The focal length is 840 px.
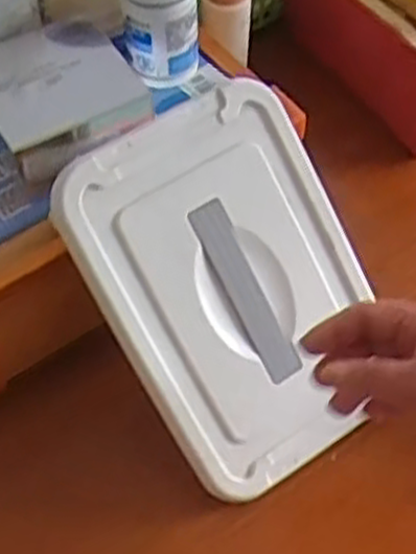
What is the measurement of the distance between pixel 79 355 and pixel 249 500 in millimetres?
152

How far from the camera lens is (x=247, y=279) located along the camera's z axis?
56.7cm

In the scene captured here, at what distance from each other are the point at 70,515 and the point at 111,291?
0.154m

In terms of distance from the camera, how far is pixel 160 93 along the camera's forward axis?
64.9 centimetres

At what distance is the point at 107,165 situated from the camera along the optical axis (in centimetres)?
53.7

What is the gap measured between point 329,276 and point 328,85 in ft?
0.896

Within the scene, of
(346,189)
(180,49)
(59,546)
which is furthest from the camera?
(346,189)

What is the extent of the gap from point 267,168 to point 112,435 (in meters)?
0.208

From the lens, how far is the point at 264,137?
22.90 inches

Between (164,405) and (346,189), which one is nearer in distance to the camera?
(164,405)

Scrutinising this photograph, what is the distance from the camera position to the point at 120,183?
53.7cm

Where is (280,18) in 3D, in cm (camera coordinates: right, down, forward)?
(7.1, -24.8, 85.4)

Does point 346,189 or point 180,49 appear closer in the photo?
point 180,49

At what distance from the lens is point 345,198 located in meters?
0.767

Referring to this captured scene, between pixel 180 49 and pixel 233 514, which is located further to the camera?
pixel 180 49

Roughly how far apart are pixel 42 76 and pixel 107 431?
9.56 inches

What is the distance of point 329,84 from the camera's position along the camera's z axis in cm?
80.0

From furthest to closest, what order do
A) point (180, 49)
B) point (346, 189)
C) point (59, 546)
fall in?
point (346, 189) > point (180, 49) > point (59, 546)

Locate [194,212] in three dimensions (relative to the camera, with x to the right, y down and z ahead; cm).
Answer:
(-0.8, -4.1, 55.4)

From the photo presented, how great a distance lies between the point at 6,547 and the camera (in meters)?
0.539

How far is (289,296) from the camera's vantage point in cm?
57.6

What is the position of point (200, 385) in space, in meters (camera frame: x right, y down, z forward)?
(-0.005, 0.072, 0.549)

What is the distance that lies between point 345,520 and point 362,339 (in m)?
0.153
